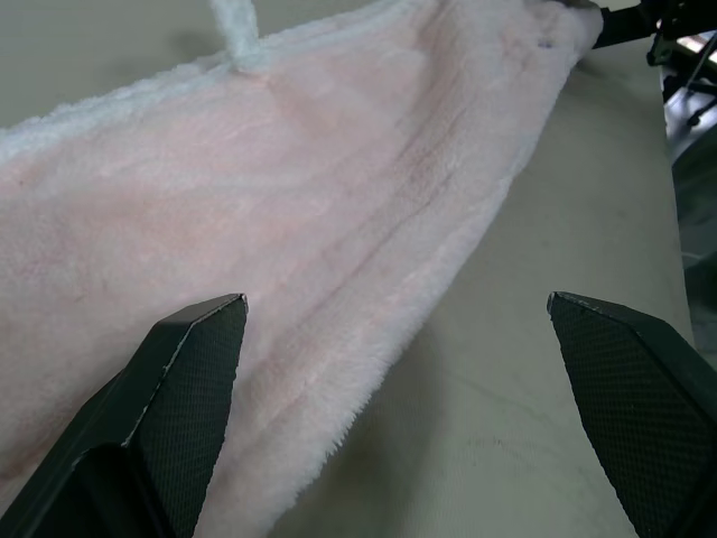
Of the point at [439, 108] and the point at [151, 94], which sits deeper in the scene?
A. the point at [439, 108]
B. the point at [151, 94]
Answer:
A. the point at [439, 108]
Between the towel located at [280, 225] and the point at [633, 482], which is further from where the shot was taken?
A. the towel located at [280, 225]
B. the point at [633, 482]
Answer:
A. the towel located at [280, 225]
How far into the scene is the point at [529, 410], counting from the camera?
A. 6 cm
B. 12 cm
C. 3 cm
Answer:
B. 12 cm
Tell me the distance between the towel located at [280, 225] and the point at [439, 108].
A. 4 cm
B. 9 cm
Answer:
B. 9 cm
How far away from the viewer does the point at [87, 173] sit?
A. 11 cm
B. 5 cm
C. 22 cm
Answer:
A. 11 cm
